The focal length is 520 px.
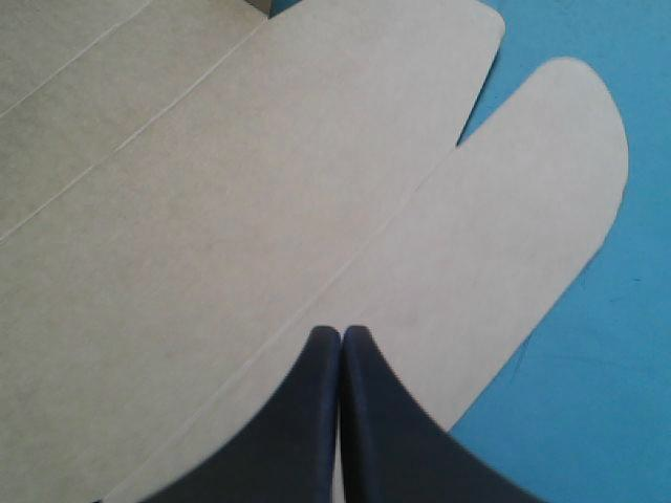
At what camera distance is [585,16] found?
0.365 metres

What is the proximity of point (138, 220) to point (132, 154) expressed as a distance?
0.172 ft

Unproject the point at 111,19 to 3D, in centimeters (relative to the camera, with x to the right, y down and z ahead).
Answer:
(-17.5, -16.4, 41.3)

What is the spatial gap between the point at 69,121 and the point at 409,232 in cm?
25.6

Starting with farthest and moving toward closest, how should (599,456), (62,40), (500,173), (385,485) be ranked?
(62,40)
(500,173)
(599,456)
(385,485)

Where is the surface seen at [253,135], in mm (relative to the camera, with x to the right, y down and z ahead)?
(-55, -62, 354)

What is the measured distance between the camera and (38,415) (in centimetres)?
28.6

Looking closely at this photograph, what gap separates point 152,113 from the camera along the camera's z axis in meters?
0.370

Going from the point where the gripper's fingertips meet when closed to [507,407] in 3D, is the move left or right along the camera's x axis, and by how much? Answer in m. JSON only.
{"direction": "right", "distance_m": 0.087}

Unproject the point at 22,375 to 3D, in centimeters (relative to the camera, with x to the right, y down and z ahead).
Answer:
(-17.7, 8.5, 29.7)

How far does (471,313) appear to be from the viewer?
0.923 ft

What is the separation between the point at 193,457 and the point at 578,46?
1.145 feet

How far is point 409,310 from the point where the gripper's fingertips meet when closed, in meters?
0.169

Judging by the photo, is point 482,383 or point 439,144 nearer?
point 482,383

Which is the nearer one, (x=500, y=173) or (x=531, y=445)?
(x=531, y=445)

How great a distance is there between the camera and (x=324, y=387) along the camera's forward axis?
0.091m

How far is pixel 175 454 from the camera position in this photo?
0.269 metres

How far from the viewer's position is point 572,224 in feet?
0.987

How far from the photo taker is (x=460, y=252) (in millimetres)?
299

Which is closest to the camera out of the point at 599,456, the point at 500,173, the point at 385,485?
the point at 385,485

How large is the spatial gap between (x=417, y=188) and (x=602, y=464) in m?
0.173

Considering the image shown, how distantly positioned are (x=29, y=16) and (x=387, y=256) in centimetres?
35.3

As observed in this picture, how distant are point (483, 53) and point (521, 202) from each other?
0.387 ft

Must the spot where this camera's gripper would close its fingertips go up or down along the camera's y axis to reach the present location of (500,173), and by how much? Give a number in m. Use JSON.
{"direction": "up", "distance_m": 0.065}

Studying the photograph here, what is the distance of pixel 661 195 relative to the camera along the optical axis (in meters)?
0.303

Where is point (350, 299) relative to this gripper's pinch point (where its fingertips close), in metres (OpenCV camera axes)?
(0.008, 0.009, 0.172)

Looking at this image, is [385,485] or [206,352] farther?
[206,352]
